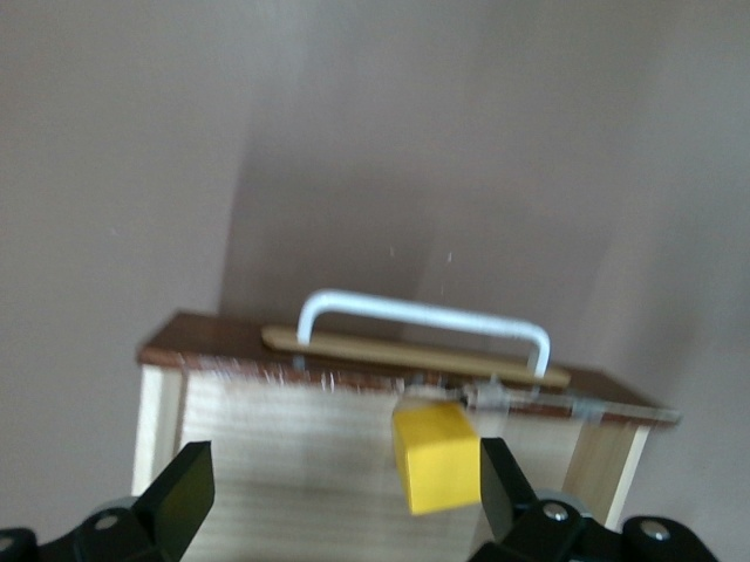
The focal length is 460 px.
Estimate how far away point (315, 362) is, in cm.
25.4
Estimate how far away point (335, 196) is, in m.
0.394
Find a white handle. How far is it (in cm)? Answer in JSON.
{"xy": [329, 299], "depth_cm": 27.0}
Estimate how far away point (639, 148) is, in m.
0.421
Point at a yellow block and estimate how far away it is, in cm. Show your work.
Location: (436, 441)
Endpoints: (430, 405), (447, 508)
Span in the image = √((447 − 430)² + (508 − 405)²) = 104 px
Physical span ≈ 6.6 cm
Depth = focal length × physical span ÷ span in the image = 460 × 6.6 ÷ 104 = 29.2 cm
